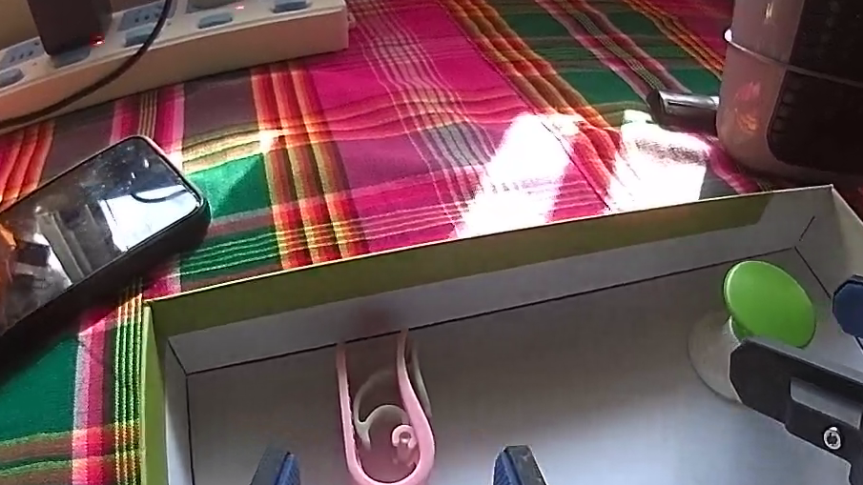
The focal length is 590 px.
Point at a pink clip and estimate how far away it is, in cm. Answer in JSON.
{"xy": [392, 451], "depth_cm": 14.0}
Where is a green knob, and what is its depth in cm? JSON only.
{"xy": [768, 305], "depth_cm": 14.5}
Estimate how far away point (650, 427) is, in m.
0.157
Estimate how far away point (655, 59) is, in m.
0.301
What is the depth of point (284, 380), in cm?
16.6
